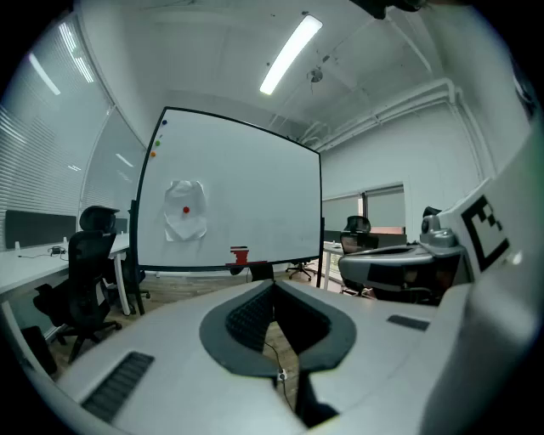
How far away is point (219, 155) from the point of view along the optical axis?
2.132 feet

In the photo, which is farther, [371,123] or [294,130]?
[294,130]

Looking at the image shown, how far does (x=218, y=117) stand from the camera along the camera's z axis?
0.64 metres

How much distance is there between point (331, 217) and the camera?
9.469ft

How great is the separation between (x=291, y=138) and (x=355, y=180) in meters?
1.93

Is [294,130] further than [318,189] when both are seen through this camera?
Yes

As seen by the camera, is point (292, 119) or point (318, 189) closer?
point (318, 189)

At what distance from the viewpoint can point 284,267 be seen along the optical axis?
10.121 feet

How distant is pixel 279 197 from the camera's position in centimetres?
82.3

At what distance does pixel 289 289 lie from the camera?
0.09 meters

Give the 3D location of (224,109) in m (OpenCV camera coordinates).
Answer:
(-1.041, -2.388, 2.232)

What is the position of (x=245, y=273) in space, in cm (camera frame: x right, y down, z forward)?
(-57.2, 118.3, 256.5)

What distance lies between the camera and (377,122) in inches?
58.71

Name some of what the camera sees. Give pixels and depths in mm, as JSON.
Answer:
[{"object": "paper", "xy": [191, 225], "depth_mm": 573}]

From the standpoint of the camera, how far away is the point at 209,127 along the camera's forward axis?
619 millimetres

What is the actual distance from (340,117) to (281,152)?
2.59 meters

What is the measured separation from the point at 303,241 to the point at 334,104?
296.8 centimetres

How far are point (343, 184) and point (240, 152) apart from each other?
2576mm
